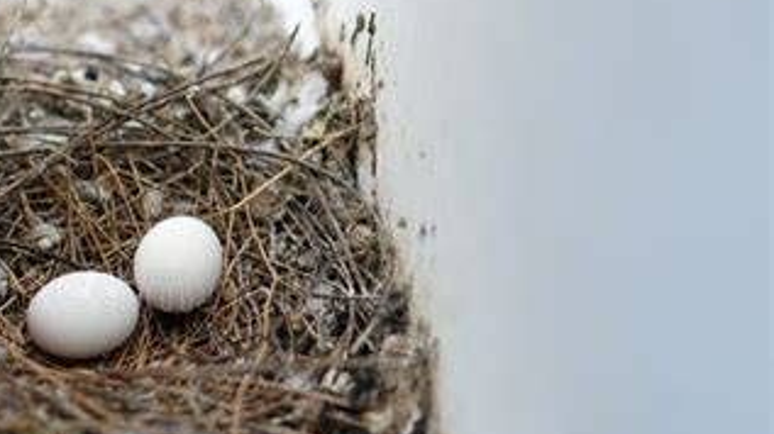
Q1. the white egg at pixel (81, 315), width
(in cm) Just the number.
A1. 2.9

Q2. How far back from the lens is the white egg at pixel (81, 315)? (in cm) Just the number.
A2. 76.1

